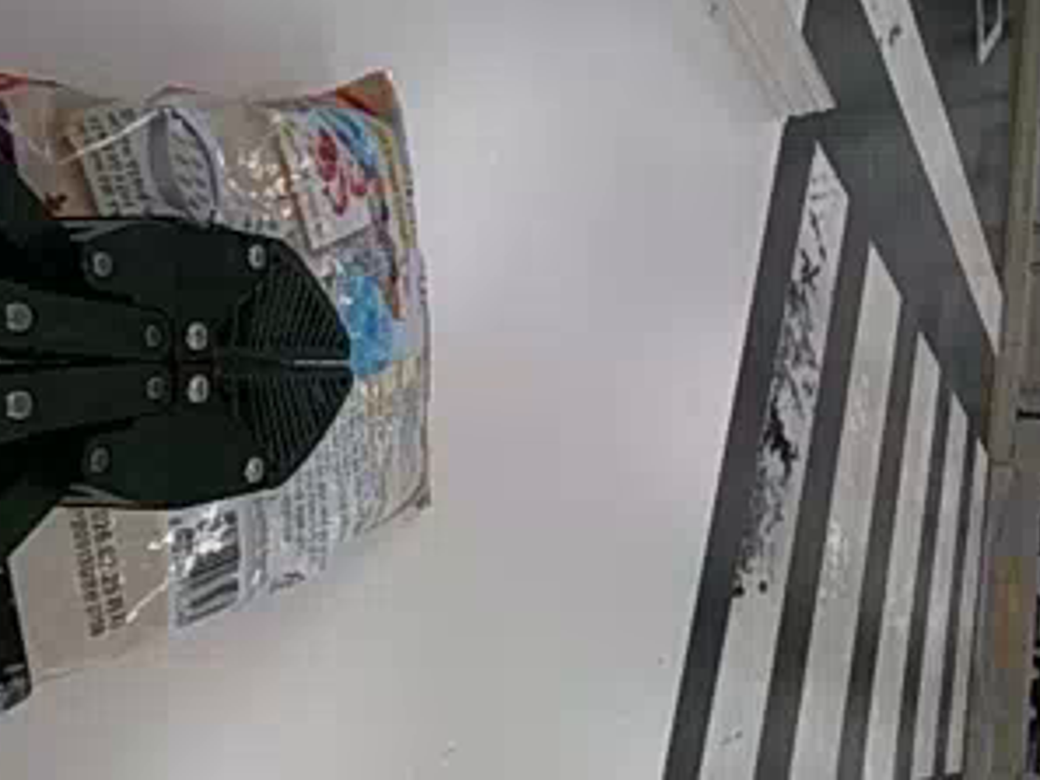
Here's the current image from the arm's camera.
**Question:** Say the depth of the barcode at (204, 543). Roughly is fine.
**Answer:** 20 cm.

